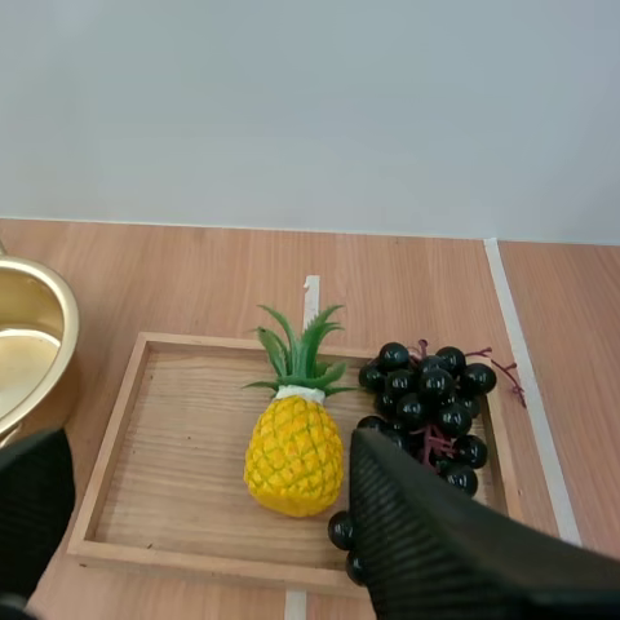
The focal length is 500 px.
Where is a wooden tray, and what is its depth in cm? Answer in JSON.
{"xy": [169, 506], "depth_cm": 31.3}
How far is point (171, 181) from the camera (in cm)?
45.0
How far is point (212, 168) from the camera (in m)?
0.44
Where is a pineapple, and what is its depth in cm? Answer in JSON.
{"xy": [293, 472], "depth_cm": 26.7}
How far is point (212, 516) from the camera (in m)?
0.31
